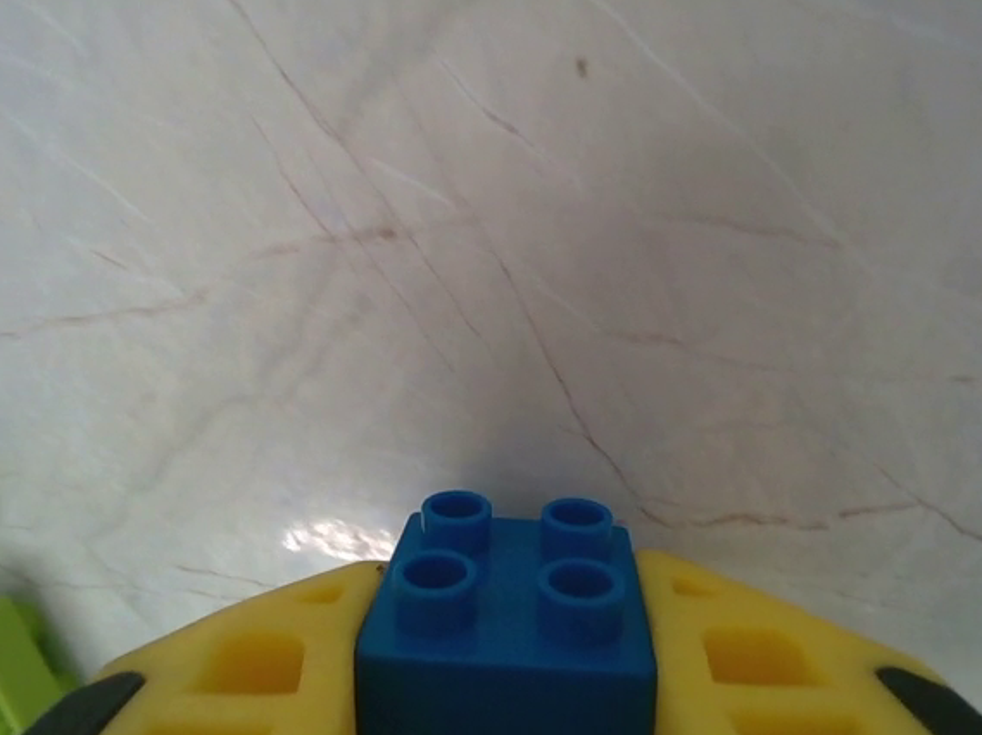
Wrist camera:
The distance from the gripper fingertips to the lime green lego at pixel column 4, row 680 is what? about 101 mm
fingers to the blue brick how far about 23 mm
